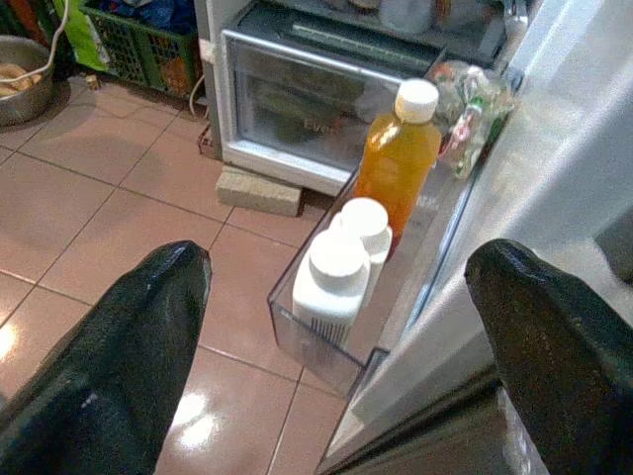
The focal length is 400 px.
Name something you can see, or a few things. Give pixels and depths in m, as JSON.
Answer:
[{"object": "white bottles", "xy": [337, 276], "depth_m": 0.255}]

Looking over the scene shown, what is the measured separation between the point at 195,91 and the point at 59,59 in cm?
41.1

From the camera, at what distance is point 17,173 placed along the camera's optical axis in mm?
958

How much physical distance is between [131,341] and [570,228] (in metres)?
0.107

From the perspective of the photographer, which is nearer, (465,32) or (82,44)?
(465,32)

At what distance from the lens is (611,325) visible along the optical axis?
2.52 inches

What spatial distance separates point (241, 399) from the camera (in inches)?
29.34

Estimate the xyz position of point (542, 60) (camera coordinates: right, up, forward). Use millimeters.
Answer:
(245, 186, 432)

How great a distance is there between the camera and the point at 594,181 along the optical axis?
3.74 inches

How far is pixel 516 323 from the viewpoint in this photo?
0.271 feet

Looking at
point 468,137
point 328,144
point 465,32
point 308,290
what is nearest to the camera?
point 308,290

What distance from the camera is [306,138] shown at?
0.850m

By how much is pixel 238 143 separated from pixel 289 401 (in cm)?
54.5

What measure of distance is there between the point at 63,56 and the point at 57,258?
0.600 metres

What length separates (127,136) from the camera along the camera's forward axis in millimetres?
1049

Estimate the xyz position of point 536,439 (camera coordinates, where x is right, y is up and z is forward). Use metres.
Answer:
(0.042, -0.040, 0.077)

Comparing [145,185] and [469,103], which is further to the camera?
[145,185]

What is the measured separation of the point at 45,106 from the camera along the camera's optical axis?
1.057 metres
